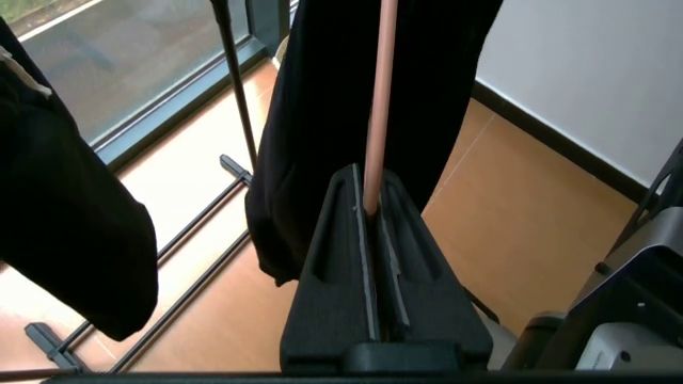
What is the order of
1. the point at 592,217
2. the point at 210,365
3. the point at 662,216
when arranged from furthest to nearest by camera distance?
the point at 592,217
the point at 210,365
the point at 662,216

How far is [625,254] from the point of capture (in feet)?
1.037

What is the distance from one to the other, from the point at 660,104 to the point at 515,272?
72.9 cm

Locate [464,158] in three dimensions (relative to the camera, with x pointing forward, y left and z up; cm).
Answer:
(141.8, -52.1, 14.0)

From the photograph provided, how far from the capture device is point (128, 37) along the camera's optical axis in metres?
1.097

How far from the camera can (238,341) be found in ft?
3.445

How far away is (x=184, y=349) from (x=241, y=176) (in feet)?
1.918

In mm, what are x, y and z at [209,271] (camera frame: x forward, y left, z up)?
(1116, 416, -256)

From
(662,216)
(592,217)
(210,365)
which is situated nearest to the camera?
(662,216)

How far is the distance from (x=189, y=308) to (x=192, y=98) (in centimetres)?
78.6

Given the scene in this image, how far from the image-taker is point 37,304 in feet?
3.410

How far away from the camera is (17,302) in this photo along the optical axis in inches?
40.82

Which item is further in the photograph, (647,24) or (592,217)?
(592,217)

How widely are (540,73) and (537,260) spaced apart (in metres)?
0.718

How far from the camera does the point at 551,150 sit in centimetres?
148.2

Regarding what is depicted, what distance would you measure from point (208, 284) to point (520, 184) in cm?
123.6

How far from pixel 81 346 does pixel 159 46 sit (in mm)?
990

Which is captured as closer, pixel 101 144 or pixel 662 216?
pixel 662 216

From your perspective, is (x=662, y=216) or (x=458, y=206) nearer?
(x=662, y=216)

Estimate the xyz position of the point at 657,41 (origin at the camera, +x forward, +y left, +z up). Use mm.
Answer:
(1029, -964, 457)

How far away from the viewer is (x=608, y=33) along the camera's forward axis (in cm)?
109.4

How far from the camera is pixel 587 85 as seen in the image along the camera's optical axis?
48.77 inches

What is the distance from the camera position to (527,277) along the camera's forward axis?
4.026 feet
